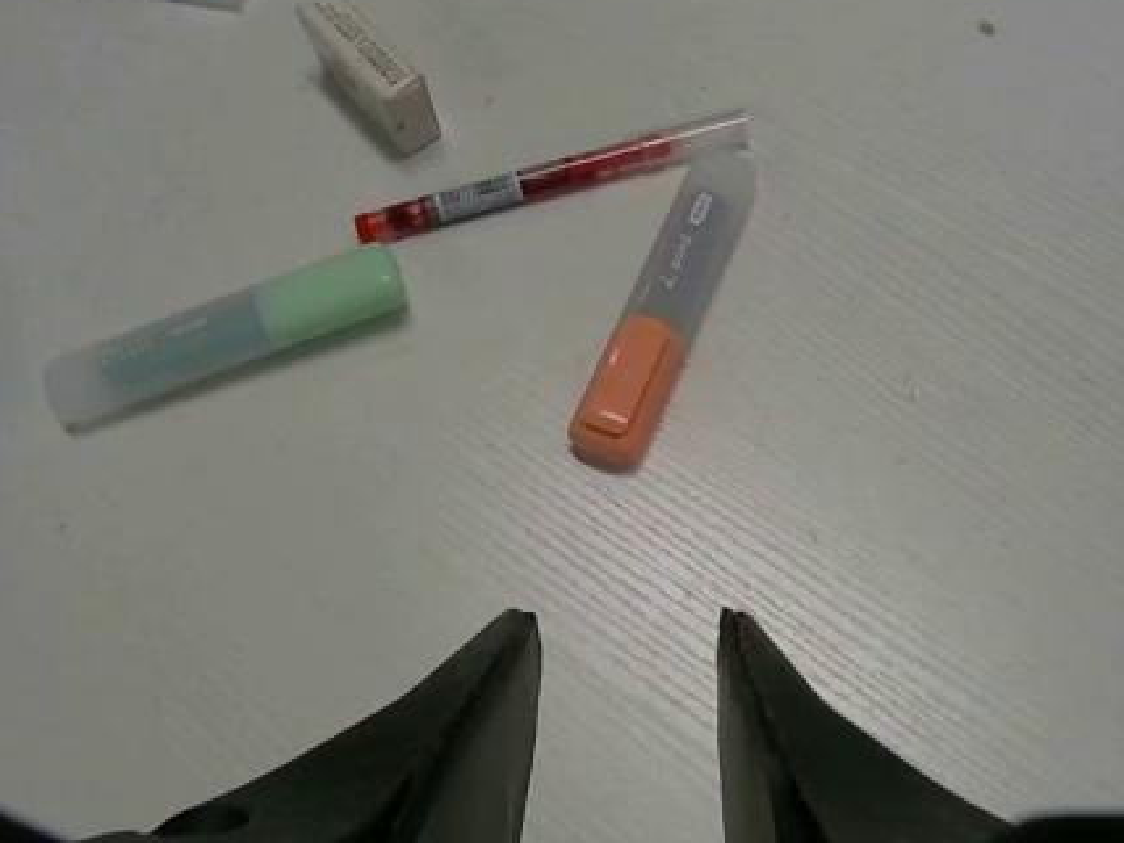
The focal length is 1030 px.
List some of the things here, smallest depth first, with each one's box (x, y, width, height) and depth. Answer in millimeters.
1. orange highlighter: [570, 152, 186, 318], 313 mm
2. green highlighter: [45, 244, 362, 184], 328 mm
3. red pen: [355, 110, 393, 134], 360 mm

